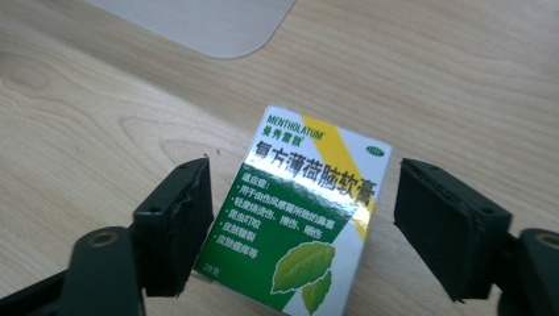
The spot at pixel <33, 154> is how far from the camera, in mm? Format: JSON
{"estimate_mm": 149}
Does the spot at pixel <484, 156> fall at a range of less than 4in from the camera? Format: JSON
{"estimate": false}
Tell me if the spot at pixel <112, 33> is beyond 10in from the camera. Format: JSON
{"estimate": false}
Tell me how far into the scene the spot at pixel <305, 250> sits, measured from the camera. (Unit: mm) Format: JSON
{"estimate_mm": 92}
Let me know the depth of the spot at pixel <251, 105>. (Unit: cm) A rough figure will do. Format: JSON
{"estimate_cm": 15}
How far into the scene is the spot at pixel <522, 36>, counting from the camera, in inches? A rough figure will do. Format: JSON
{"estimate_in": 7}
